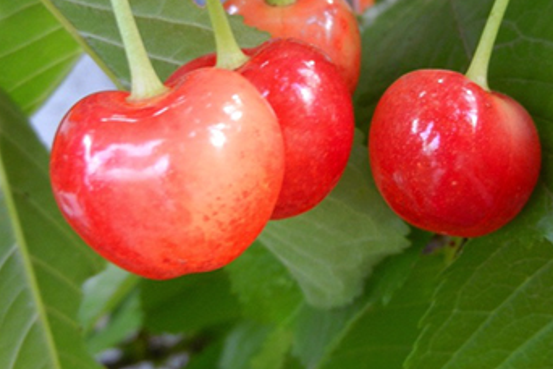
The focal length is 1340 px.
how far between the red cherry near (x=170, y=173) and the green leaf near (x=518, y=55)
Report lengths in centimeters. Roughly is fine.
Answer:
6 cm
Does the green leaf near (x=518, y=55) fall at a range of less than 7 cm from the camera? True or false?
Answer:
False
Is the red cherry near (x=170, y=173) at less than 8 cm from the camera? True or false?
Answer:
False
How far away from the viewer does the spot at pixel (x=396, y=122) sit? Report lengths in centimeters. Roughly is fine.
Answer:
15 cm
